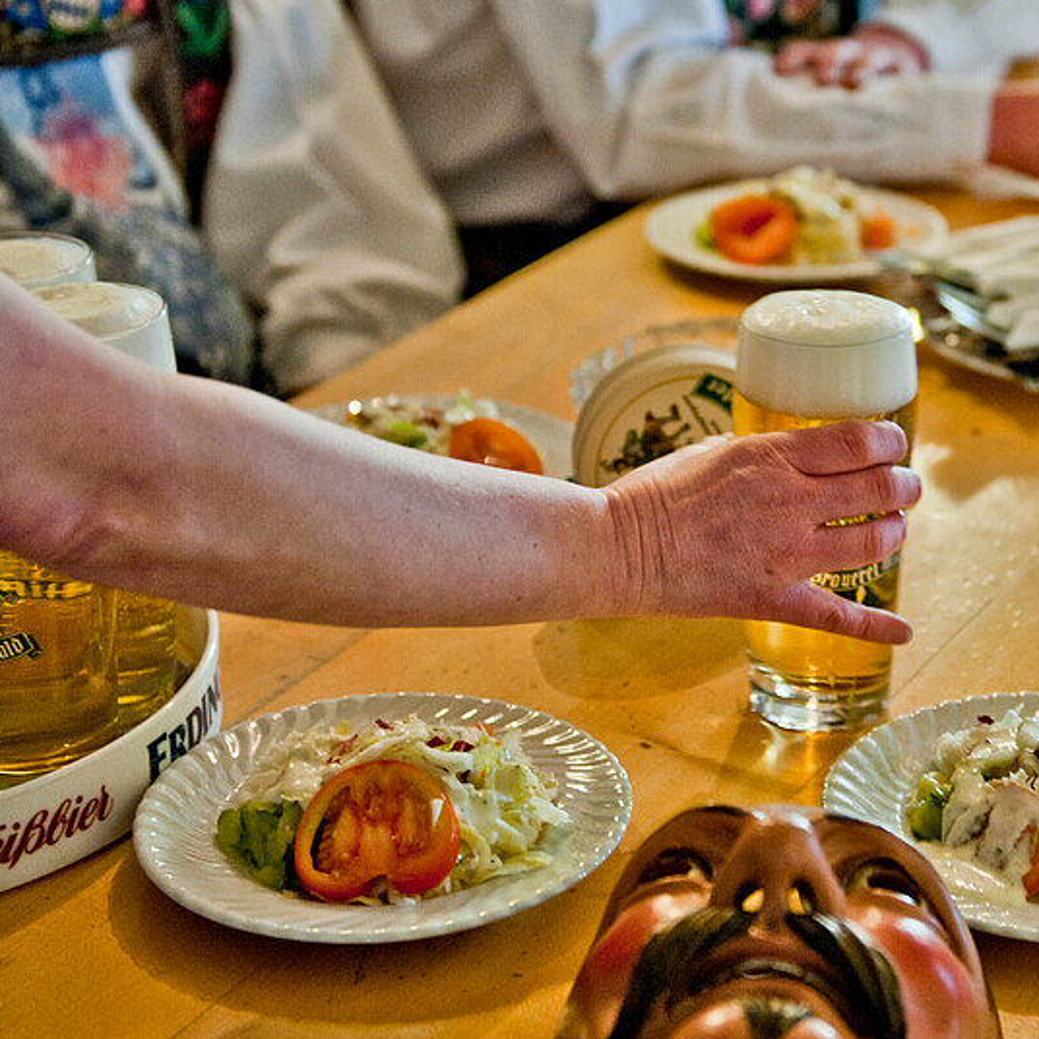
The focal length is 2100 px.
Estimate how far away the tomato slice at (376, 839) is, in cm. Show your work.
Edge pixels: (295, 833), (460, 833)
Actual size ≈ 8.8 cm
Size in pixels = 460 − 295 = 165 px
Depth = focal length × actual size ÷ size in pixels = 2100 × 8.8 ÷ 165 = 112.0 cm
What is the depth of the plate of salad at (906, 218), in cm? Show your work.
Edge pixels: (645, 225), (947, 225)
Actual size ≈ 31.0 cm
Size in pixels = 947 − 645 = 302 px
Depth = focal length × actual size ÷ size in pixels = 2100 × 31.0 ÷ 302 = 215.6 cm
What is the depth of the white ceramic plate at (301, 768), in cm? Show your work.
Edge pixels: (135, 842), (631, 795)
Actual size ≈ 27.6 cm
Size in pixels = √((631 − 135)² + (842 − 795)²) = 498 px
Depth = focal length × actual size ÷ size in pixels = 2100 × 27.6 ÷ 498 = 116.4 cm
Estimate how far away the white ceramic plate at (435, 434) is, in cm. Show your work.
Edge pixels: (313, 409), (571, 461)
Actual size ≈ 21.5 cm
Size in pixels = √((571 − 313)² + (461 − 409)²) = 263 px
Depth = focal length × actual size ÷ size in pixels = 2100 × 21.5 ÷ 263 = 171.7 cm
